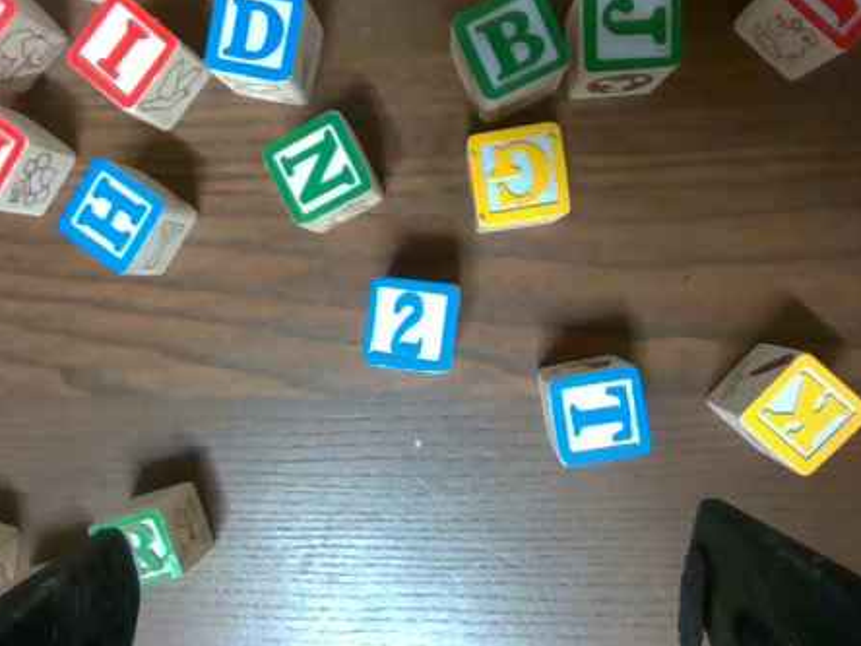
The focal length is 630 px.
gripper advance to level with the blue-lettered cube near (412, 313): 0.12 m
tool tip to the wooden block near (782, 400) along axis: 0.11 m
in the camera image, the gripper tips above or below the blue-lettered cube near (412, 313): below
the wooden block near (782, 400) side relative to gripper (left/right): right
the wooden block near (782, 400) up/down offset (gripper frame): down: 0.03 m
